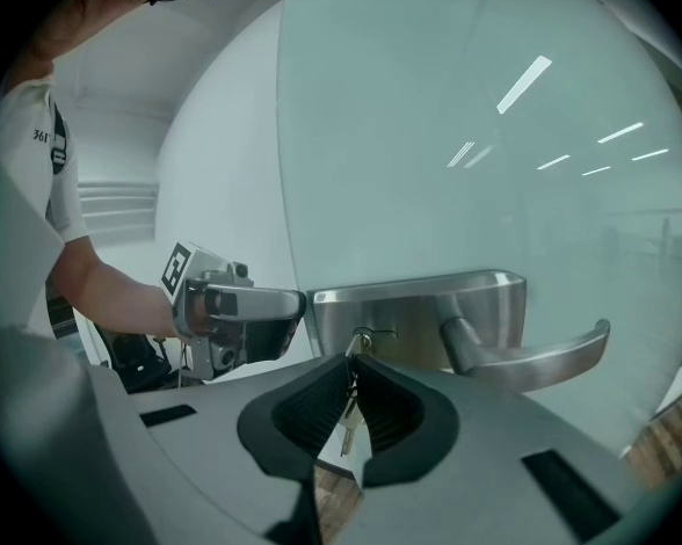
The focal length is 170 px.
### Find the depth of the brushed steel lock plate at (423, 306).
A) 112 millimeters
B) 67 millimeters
A) 112 millimeters

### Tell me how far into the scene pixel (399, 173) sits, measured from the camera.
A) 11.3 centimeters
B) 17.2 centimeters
A) 11.3 centimeters

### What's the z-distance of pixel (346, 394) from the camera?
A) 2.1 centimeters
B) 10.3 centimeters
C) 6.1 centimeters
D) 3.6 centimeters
B) 10.3 centimeters

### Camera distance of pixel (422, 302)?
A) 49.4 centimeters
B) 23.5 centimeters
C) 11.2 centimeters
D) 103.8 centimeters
C) 11.2 centimeters

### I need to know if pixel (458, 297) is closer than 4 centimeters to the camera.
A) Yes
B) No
B) No

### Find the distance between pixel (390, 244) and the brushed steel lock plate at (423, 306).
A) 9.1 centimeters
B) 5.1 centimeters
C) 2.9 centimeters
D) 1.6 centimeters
B) 5.1 centimeters

